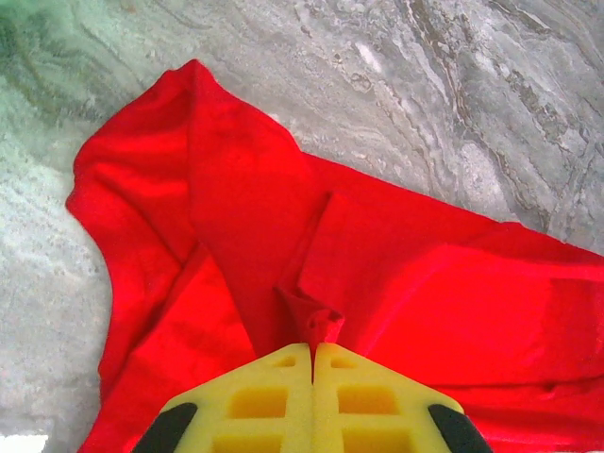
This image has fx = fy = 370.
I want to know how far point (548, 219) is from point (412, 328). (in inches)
9.6 in
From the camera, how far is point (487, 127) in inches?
15.7 in
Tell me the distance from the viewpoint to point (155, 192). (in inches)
9.5 in
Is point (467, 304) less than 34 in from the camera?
yes
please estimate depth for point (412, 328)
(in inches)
13.2 in
